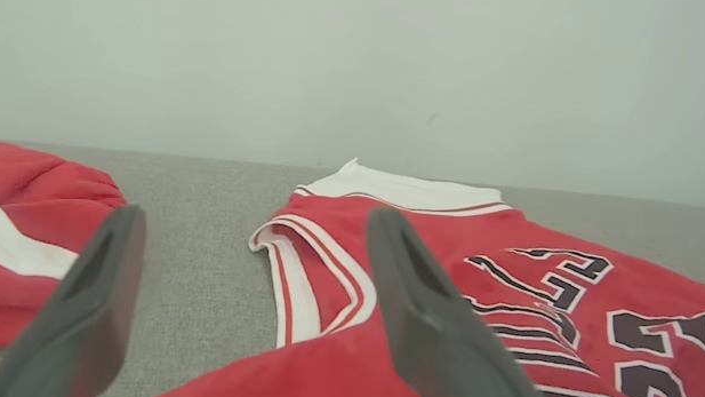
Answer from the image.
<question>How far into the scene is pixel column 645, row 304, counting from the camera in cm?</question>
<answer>It's about 31.0 cm away.</answer>
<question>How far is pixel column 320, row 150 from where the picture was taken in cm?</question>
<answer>The camera is 66.0 cm from pixel column 320, row 150.</answer>
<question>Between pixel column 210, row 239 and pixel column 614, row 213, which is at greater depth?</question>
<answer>Pixel column 614, row 213 is more distant.</answer>
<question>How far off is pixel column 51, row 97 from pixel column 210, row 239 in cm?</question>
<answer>roughly 36.6 cm</answer>
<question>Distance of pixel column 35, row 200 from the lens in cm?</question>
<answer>Roughly 27.0 cm from the viewpoint.</answer>
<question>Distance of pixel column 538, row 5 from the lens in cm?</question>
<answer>Roughly 64.0 cm.</answer>
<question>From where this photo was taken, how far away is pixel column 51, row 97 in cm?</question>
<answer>56.4 cm from the camera.</answer>
